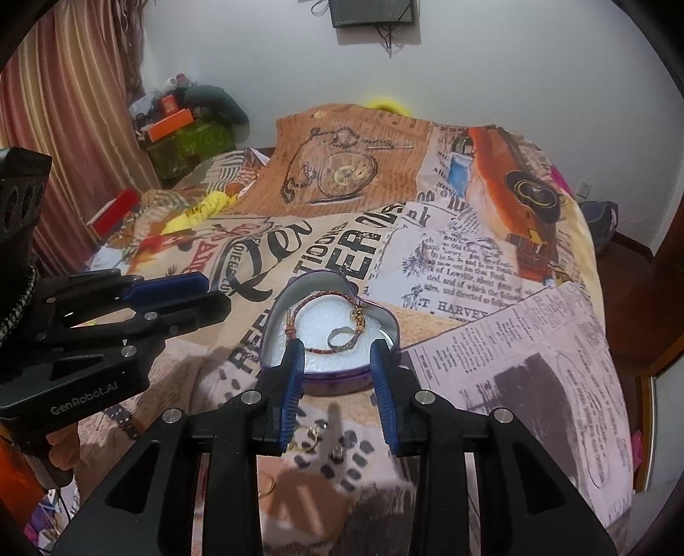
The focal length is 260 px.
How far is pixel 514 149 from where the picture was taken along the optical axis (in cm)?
48.3

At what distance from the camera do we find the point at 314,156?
54.2 cm

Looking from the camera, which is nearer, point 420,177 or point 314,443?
point 314,443

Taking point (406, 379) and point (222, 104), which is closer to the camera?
point (406, 379)

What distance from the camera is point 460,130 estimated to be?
0.601 meters

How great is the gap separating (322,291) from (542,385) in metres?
0.202

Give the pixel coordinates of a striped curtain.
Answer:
[63,129]

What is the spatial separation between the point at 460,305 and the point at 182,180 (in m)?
1.242

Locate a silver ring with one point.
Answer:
(337, 337)

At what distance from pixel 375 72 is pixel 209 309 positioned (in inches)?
55.03

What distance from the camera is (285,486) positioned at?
0.412ft

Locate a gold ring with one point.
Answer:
[266,486]

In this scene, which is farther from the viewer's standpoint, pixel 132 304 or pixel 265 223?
pixel 265 223

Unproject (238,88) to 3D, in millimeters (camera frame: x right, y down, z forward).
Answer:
(-592, -1218, 1250)

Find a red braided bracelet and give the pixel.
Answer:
[315, 298]

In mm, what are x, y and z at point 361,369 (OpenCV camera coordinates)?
(18, 56, 163)

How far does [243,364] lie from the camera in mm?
198

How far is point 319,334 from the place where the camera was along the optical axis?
7.58 inches

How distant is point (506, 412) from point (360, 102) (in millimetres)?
1481

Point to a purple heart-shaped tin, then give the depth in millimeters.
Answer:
[334,382], 170 millimeters

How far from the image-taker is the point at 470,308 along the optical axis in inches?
8.44

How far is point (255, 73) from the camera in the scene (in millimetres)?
1149
